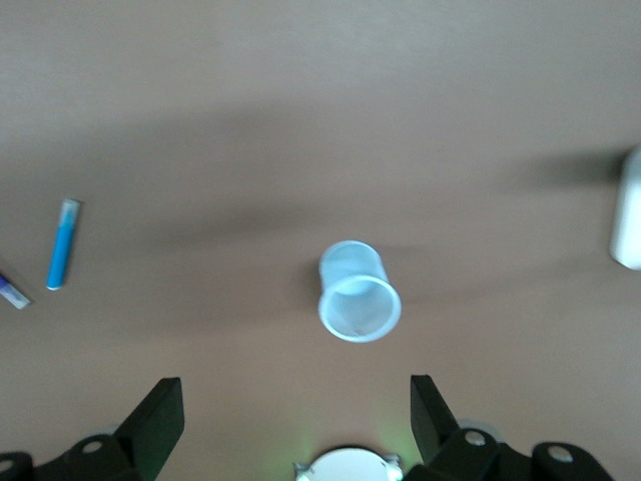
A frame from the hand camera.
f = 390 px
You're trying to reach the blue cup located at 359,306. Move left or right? Right, no doubt.
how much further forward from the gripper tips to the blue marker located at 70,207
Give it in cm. 32.6 cm forward.
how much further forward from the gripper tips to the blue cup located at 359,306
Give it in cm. I'd say 34.7 cm.
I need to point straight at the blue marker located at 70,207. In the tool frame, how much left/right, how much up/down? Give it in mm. It's 299 mm to the left and 65 mm up.
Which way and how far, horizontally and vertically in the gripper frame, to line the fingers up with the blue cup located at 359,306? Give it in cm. In the end effector's frame, pointing the fingers straight at the blue cup located at 359,306 calls for a shift of 6.2 cm to the right and 6.6 cm down.
